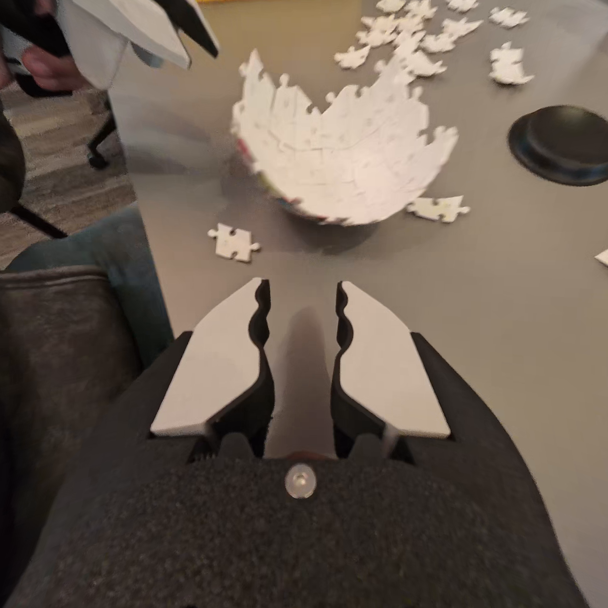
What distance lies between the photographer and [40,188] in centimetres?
112.4

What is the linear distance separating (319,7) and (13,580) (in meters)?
0.58

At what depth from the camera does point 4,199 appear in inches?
8.61

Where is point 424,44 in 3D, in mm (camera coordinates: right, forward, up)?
(134, 285, 290)

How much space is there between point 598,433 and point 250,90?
30.0cm

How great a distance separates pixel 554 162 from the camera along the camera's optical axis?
0.687 ft

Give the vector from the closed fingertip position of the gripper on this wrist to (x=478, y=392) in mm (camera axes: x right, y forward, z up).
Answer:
(109, 15, -65)

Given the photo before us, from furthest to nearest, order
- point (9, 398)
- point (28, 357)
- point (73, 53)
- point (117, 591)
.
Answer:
point (28, 357) > point (9, 398) > point (73, 53) > point (117, 591)

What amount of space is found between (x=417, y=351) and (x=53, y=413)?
251 mm

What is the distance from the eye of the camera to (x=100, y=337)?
22.5 centimetres

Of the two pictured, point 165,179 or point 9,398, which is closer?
point 9,398

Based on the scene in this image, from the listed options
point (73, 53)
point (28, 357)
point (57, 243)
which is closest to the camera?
point (73, 53)

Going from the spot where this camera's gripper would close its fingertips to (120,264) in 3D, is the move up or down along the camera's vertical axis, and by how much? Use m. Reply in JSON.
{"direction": "up", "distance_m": 0.036}

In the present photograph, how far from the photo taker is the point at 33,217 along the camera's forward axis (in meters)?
0.57

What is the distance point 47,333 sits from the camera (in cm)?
21.2

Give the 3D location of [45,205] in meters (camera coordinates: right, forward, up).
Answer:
(-1.104, 1.091, 0.423)

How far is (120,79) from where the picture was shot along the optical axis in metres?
0.28

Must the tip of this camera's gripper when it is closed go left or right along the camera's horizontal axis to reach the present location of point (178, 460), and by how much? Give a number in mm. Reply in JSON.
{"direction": "left", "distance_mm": 27}

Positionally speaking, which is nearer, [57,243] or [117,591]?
[117,591]

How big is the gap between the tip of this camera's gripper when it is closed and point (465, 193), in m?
0.17

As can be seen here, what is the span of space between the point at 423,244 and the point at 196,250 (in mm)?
177

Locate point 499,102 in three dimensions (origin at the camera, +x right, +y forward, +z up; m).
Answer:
(0.192, 0.251, 0.199)

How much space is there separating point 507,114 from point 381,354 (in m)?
0.31

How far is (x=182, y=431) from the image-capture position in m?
0.06

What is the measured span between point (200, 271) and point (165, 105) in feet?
0.66

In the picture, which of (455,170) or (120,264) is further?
(120,264)

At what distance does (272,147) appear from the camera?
17.1 centimetres
